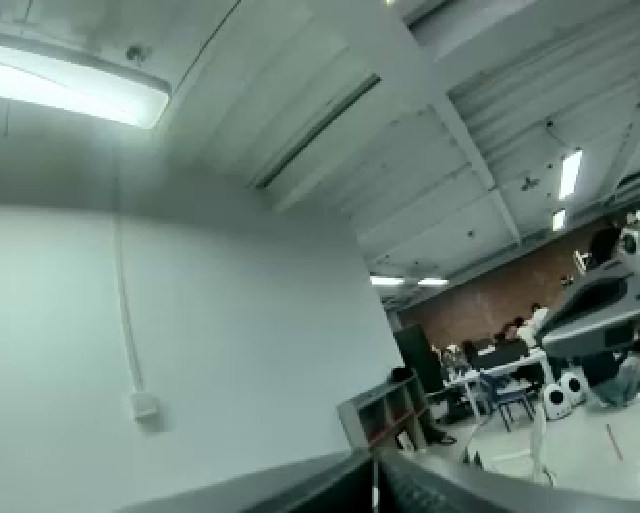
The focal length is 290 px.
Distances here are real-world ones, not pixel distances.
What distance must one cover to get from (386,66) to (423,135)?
3.104 ft

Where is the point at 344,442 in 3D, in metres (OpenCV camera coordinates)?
(0.103, 1.032, 1.414)

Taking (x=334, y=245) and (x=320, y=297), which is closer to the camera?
(x=320, y=297)

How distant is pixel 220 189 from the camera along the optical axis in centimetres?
177.8

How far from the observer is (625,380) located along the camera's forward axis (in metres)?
1.561

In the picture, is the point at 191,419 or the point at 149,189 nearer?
the point at 191,419

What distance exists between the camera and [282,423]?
4.137ft

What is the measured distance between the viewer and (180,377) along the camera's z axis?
1.090 m

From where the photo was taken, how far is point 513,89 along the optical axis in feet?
5.496

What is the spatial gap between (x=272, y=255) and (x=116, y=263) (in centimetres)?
87.4

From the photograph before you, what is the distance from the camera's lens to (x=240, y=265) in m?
1.604

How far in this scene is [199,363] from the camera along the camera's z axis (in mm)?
1176

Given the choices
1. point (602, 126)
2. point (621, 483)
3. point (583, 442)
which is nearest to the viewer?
point (621, 483)

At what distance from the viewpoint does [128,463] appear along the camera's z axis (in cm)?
78.5

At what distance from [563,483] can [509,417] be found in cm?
159.8

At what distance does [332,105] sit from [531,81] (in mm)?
1424

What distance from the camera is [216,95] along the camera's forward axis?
1.343 meters

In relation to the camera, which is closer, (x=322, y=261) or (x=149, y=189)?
(x=149, y=189)

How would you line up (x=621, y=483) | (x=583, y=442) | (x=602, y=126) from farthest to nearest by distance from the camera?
(x=602, y=126)
(x=583, y=442)
(x=621, y=483)

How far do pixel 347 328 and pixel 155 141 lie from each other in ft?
5.231

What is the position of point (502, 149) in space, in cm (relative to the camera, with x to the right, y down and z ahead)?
(157.0, -102.3, 226.0)

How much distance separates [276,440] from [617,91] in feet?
11.824

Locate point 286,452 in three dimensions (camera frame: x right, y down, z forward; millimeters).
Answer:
(-191, 900, 1184)
